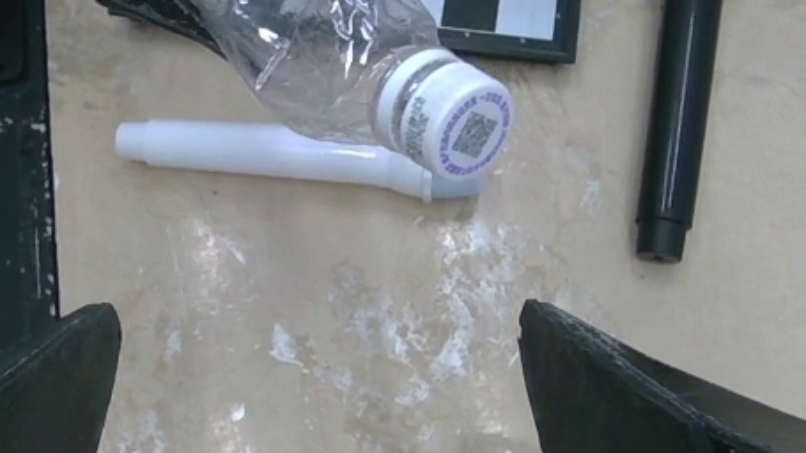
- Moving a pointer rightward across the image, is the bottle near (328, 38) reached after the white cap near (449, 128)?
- no
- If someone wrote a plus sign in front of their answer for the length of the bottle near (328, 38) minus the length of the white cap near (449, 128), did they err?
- no
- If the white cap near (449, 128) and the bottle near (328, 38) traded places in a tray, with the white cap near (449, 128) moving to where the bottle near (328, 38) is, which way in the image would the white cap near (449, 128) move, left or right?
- left
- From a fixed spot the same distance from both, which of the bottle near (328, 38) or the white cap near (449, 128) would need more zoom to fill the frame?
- the white cap
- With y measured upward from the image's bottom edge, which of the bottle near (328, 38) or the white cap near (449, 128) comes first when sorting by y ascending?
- the white cap
